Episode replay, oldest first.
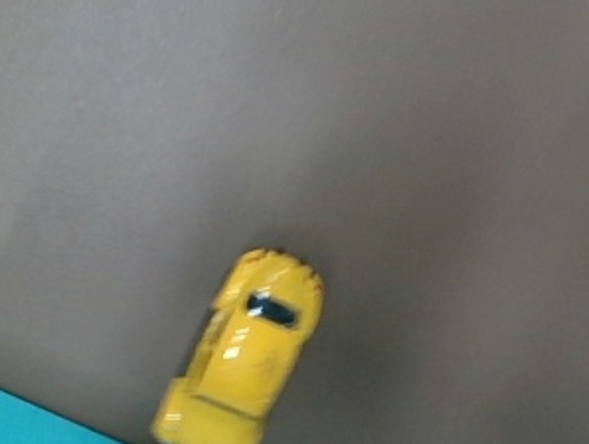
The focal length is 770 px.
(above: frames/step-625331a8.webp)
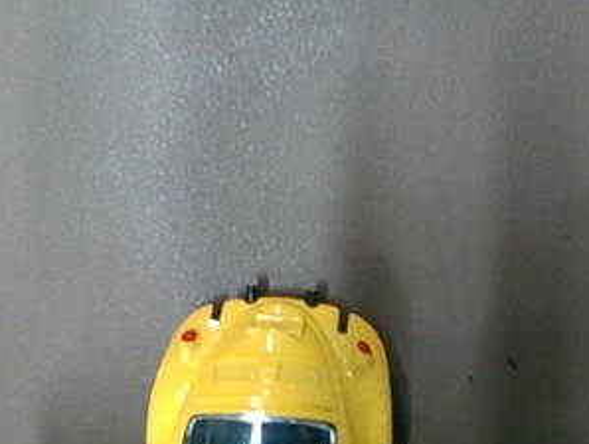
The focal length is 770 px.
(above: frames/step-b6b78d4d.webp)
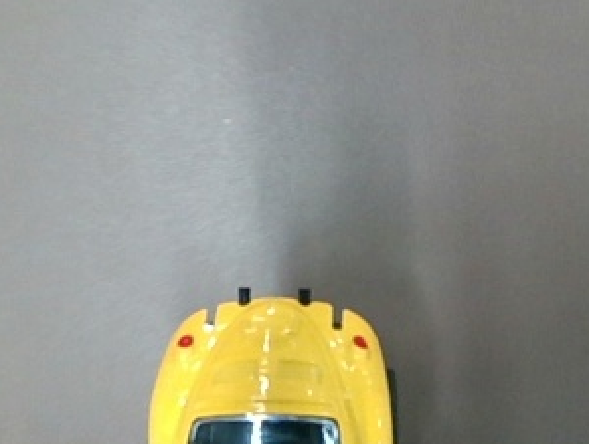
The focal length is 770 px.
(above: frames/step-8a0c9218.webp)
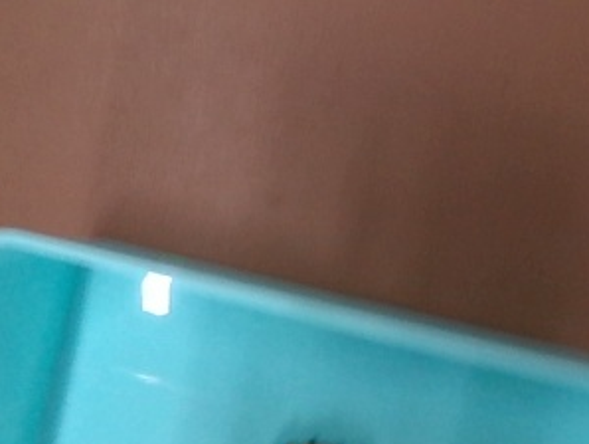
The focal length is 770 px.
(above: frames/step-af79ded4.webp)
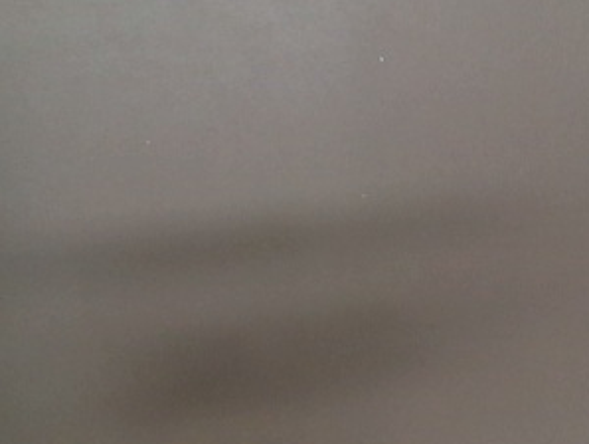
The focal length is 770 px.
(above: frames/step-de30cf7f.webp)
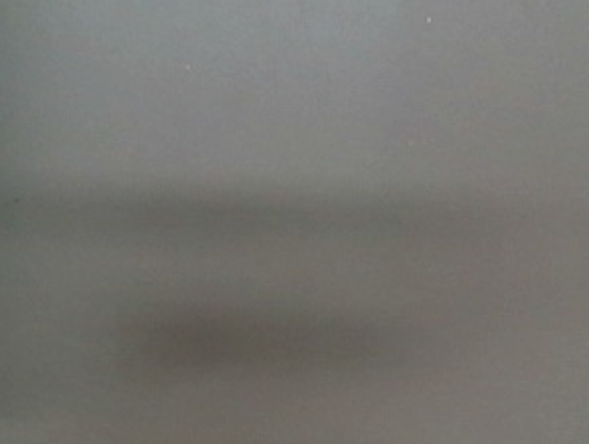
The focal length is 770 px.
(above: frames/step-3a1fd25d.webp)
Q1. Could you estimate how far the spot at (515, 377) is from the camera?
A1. ~581mm

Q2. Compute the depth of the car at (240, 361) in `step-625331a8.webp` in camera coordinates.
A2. ~338mm

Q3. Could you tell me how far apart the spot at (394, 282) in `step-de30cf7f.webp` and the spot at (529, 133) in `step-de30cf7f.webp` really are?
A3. ~140mm

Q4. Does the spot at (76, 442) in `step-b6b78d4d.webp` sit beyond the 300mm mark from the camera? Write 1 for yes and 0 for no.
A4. 0

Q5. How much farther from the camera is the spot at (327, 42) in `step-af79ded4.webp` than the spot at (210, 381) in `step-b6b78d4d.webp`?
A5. 201mm

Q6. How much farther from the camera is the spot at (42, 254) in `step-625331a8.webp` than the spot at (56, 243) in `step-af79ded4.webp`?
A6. 123mm

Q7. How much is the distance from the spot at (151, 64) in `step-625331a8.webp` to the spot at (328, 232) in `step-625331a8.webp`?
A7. ~114mm

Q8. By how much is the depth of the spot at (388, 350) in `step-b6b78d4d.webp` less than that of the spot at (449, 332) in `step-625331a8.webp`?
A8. 228mm

